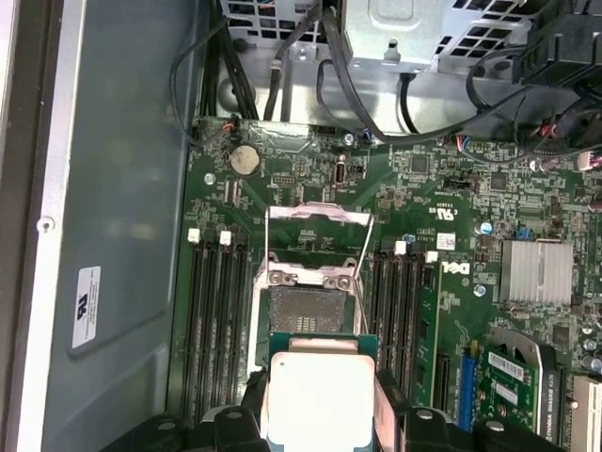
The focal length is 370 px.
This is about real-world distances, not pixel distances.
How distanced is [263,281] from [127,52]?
0.155 meters

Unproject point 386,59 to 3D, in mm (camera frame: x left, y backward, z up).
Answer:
(-43, -184, 84)

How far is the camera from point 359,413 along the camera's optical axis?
0.149 meters

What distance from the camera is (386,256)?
252mm

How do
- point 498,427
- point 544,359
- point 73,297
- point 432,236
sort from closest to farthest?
point 498,427, point 73,297, point 544,359, point 432,236

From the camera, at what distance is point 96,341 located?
0.511 ft

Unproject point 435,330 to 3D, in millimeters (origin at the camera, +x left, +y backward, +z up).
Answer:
(-84, -227, -62)

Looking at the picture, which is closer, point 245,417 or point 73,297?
point 245,417

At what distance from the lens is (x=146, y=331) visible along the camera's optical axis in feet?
0.692

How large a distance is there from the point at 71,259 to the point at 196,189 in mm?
132

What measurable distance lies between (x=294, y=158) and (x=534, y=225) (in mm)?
178

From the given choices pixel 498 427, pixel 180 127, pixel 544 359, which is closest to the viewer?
pixel 498 427

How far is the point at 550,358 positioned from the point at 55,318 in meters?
0.225

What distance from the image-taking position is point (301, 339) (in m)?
0.153

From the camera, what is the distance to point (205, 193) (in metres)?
0.259

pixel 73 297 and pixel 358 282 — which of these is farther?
pixel 358 282

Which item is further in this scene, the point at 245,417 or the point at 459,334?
the point at 459,334

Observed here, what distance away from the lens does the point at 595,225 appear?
0.872ft

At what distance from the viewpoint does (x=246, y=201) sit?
0.851 ft

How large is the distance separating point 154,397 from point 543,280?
271mm

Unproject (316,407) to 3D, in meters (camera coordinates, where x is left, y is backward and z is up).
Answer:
(-0.007, -0.148, -0.071)

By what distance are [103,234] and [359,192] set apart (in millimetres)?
166

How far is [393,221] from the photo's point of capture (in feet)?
0.860
